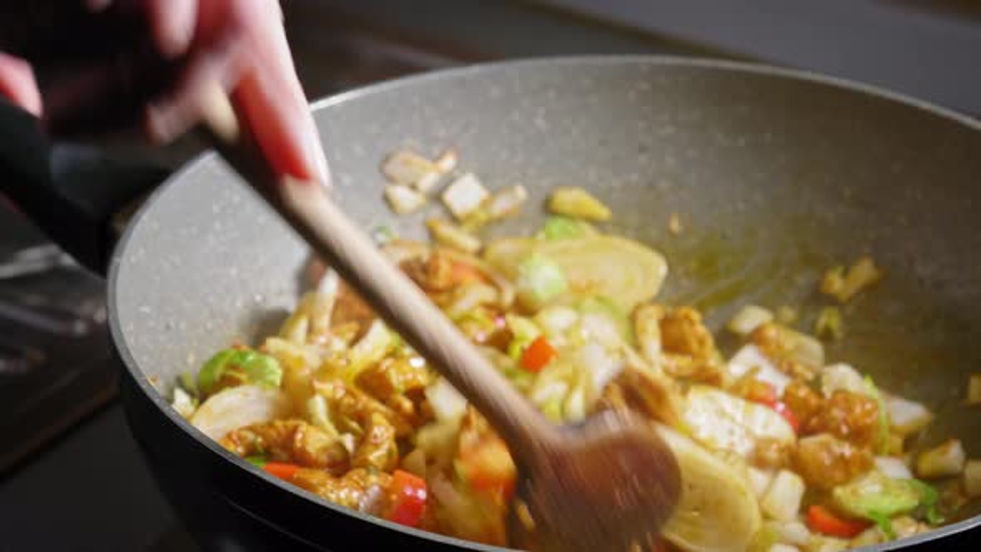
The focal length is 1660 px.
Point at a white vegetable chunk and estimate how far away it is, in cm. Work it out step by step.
Location: (734, 421)
Edge pixels: (685, 409), (795, 438)
Size in the image = √((795 - 685)² + (438 - 409)²) = 114 px
True size ≈ 3.6 cm
Depth = focal length · true size / size in the image = 1660 · 3.6 / 114 = 52.4 cm
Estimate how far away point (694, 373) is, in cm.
54.0
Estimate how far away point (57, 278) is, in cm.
61.8
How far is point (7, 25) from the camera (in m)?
0.346
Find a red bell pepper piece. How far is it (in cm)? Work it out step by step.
Location: (833, 522)
Edge pixels: (808, 516), (865, 529)
Size in the image = √((865 - 808)² + (529 - 516)²) = 58 px
True size ≈ 1.8 cm
Depth = focal length · true size / size in the image = 1660 · 1.8 / 58 = 51.5 cm
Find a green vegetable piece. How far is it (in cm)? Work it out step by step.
Location: (882, 496)
Edge pixels: (832, 497), (935, 494)
Size in the image = √((935 - 832)² + (497 - 494)²) = 103 px
True size ≈ 3.1 cm
Depth = focal length · true size / size in the image = 1660 · 3.1 / 103 = 50.0 cm
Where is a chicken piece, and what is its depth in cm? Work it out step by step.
Location: (290, 444)
Edge pixels: (225, 436), (348, 456)
Size in the image = √((348 - 225)² + (456 - 436)²) = 125 px
True size ≈ 3.6 cm
Depth = focal length · true size / size in the image = 1660 · 3.6 / 125 = 47.8 cm
